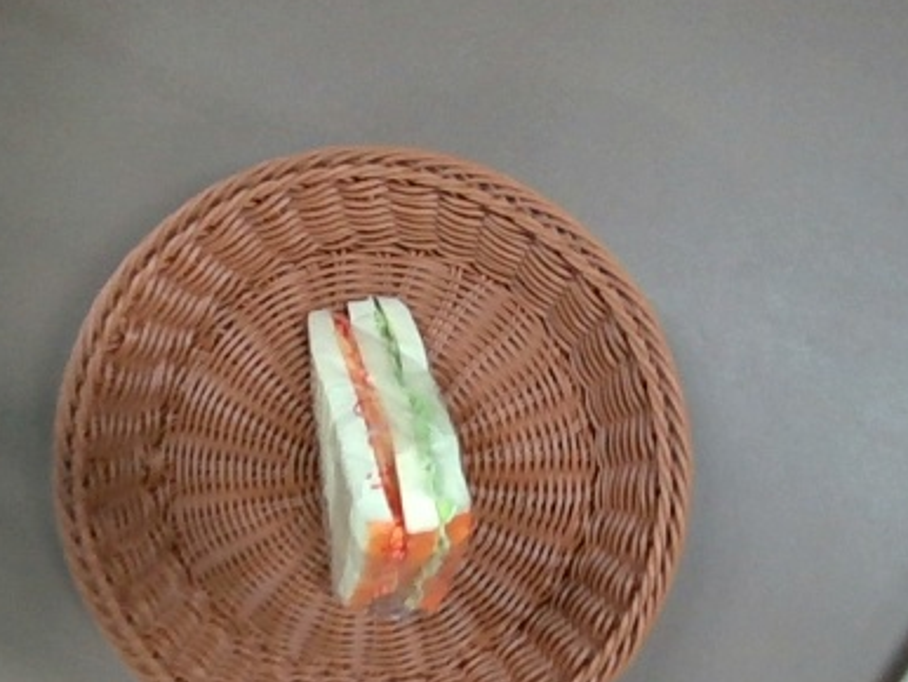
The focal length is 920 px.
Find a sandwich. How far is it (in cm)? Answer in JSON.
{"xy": [398, 518], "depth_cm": 34.4}
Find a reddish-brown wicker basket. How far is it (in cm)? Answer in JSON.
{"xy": [189, 509], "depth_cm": 46.9}
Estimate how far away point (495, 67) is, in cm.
43.6
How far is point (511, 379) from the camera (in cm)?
44.1
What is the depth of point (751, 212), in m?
0.432
